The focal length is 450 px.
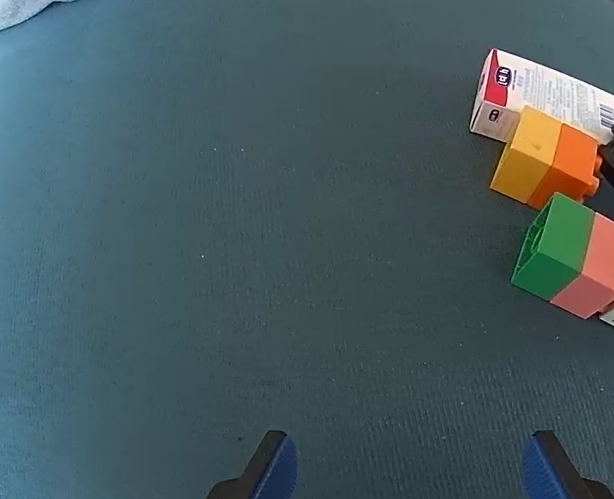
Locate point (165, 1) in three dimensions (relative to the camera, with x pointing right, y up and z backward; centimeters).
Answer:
(-11.1, 18.1, -28.0)

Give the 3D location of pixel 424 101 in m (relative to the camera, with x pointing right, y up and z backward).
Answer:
(0.057, 0.078, -0.219)

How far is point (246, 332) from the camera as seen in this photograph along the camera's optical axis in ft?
0.546

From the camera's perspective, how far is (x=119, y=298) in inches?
6.93

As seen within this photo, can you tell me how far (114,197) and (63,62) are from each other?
0.143 m

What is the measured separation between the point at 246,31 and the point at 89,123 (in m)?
0.106

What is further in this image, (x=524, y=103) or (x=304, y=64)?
(x=304, y=64)

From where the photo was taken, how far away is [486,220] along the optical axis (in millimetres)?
185

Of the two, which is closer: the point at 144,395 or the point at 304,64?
the point at 144,395

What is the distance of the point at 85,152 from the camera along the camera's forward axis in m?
0.214

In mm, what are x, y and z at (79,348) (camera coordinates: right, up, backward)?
(-97, -36, -167)

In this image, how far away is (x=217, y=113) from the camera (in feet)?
0.720

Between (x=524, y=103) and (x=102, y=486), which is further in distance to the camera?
(x=524, y=103)

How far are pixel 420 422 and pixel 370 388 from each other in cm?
2.2

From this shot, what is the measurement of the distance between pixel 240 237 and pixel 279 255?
19mm

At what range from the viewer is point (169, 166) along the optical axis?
0.205 metres

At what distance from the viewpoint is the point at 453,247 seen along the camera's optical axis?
17.9 cm

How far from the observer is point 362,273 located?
0.175 meters

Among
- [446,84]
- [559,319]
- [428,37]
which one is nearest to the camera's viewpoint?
[559,319]

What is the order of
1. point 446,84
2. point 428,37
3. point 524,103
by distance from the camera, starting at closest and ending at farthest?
point 524,103 → point 446,84 → point 428,37

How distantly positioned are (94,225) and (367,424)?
0.148m

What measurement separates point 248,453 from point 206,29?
0.794 feet

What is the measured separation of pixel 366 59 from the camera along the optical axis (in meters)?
0.236
